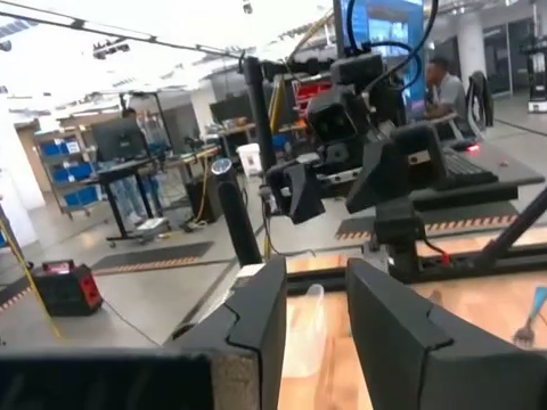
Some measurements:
- If I'm looking through this camera, how far away is the spot at (496, 85)?
1: 4.94 metres 2: 3.37 metres
- 1
- How far is the spot at (88, 98) located from the spot at (496, 85)?
1: 1.34 metres 2: 5.70 metres 3: 2.76 metres 4: 11.78 metres
- 2
- Tell me how far into the scene the spot at (88, 98) sits, measured from the camera.
1: 11.09 metres 2: 5.32 metres
- 2
- how far is the spot at (182, 103) from the spot at (7, 52) in real life
1: 5.99 metres 2: 2.28 metres 3: 9.70 metres 4: 3.69 metres
- 2
- What distance is the spot at (7, 52) from the camera at?
1: 2.68 metres 2: 4.89 metres
- 2
- Is the spot at (95, 73) at a shallower depth than the spot at (456, 221)?
1: Yes 2: No
- 2
- What's the depth of the spot at (182, 103) in this frame?
1: 5.45 metres 2: 7.98 metres
- 1
- How far from the camera would you say the spot at (50, 113) is?
1: 5.30 metres 2: 9.41 metres
- 1
